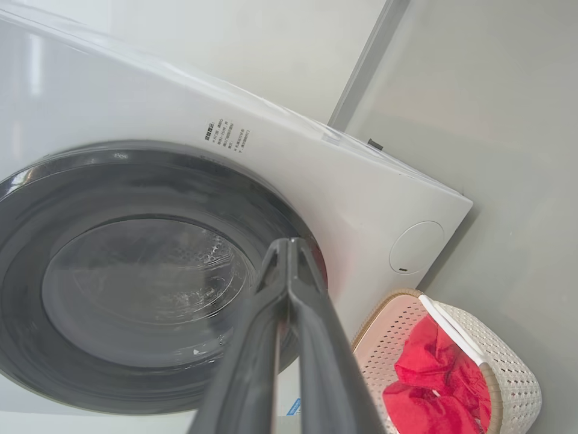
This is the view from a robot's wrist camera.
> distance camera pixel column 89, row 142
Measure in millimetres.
347 mm
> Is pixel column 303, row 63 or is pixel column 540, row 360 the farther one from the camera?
pixel column 303, row 63
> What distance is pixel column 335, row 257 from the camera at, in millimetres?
483 mm
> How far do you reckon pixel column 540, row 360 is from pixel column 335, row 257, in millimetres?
315 mm
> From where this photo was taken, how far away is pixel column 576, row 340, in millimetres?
340 mm
